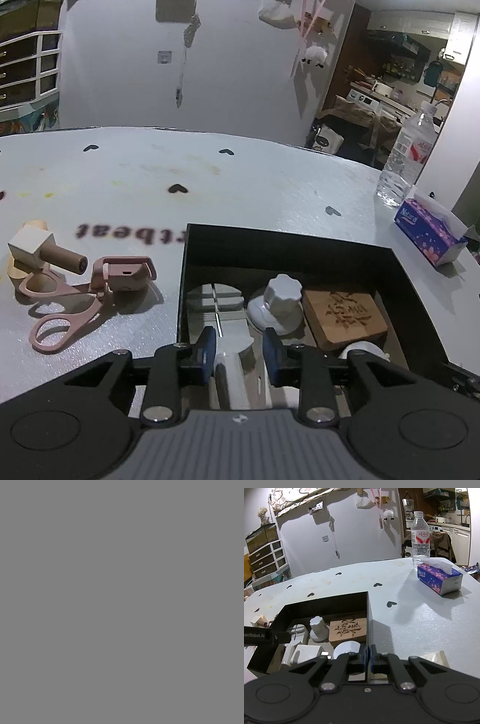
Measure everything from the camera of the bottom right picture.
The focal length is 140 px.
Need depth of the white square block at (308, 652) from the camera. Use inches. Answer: about 8.1in
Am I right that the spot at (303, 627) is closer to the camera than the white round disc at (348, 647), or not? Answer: no
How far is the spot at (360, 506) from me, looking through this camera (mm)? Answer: about 918mm
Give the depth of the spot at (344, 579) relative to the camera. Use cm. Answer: about 50.8cm
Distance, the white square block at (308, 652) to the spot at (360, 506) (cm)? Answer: about 116.2cm
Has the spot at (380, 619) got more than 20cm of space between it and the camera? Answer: yes
